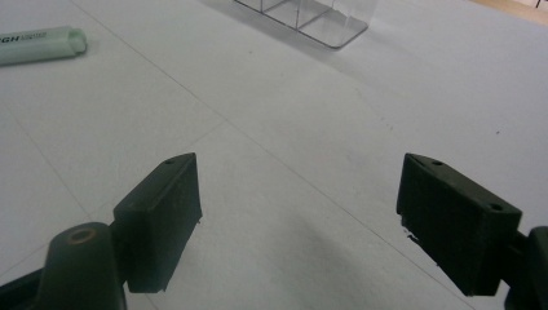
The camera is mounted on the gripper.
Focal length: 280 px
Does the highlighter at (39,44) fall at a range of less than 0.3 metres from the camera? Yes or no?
yes

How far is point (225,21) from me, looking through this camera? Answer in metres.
0.260 metres

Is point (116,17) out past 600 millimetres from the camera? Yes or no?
no

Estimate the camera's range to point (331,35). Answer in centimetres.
23.0 centimetres

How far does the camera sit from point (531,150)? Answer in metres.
0.185 metres

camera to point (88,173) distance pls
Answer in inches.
6.2 inches

